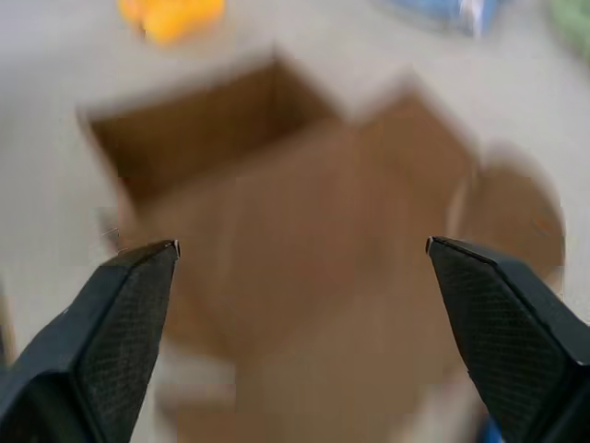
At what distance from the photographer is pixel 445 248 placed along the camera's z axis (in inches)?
3.69

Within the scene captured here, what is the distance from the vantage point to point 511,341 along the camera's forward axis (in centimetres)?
6.7

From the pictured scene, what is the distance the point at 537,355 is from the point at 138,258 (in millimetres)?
79

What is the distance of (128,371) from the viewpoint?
0.069 metres

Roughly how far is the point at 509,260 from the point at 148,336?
3.08 inches

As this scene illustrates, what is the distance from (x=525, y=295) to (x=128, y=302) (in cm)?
7.3

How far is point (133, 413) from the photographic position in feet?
0.235

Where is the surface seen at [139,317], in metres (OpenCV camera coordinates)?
(-0.031, 0.020, 0.074)

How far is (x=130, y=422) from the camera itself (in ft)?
0.231

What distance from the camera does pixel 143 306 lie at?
7.7 cm

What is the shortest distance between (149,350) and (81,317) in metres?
0.024

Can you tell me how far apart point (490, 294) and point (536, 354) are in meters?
0.014

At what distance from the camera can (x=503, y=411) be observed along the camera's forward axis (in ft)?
0.224

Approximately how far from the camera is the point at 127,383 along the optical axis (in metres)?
0.068

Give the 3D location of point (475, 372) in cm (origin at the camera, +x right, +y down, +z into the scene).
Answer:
(4.1, 3.3, 7.8)

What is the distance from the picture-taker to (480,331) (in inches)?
2.99

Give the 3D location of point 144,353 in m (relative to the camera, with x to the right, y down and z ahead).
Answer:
(-0.031, 0.028, 0.076)

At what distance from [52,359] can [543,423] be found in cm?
7.9
